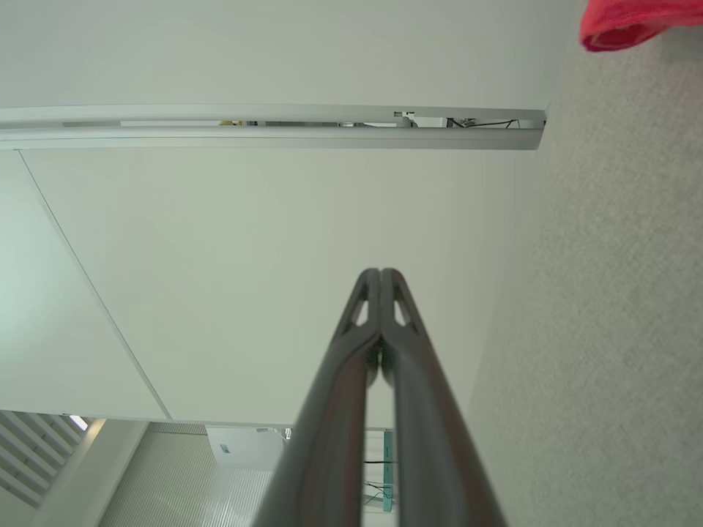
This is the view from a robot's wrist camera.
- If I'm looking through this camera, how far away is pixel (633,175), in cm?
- Looks like 18.0 cm.
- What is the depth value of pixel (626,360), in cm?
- I'd estimate 18.3 cm.
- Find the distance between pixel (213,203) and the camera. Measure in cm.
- That's 79.6 cm.
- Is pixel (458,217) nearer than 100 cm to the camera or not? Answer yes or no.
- yes
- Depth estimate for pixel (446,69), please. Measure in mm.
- Close to 570 mm.
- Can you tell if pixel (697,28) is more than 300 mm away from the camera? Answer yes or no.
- no
